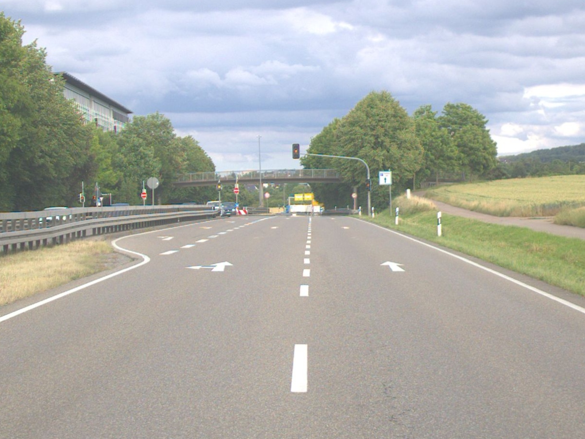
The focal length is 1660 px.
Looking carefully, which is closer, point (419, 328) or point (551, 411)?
point (551, 411)

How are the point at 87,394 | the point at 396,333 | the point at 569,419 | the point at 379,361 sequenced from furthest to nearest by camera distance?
the point at 396,333, the point at 379,361, the point at 87,394, the point at 569,419

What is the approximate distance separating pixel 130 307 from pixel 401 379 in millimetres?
8764

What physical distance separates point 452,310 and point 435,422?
1001 centimetres

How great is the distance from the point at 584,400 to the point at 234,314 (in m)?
8.75

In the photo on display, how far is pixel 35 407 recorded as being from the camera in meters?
11.7

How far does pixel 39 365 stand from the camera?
14502mm

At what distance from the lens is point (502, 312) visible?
21053 millimetres

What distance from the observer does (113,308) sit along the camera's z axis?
21.5 m

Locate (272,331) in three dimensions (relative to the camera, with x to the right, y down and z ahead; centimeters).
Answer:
(-22, 121, 1800)

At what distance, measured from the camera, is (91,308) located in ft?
70.5

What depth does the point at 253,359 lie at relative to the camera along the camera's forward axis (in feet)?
49.6

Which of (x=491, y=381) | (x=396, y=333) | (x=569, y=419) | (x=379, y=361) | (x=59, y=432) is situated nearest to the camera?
(x=59, y=432)

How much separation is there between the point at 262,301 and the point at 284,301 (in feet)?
1.01

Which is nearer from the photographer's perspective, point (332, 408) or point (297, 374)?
point (332, 408)

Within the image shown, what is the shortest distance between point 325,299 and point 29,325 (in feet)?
19.2

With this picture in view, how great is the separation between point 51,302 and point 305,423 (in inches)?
472

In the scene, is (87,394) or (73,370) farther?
(73,370)

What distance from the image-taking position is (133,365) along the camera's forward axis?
47.9 ft

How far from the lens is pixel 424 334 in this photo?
58.6ft

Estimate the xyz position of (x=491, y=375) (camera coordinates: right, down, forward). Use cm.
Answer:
(168, 131, 1401)

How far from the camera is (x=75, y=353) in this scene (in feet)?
51.0

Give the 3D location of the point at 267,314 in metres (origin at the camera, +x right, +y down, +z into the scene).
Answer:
(-0.31, 1.17, 20.53)
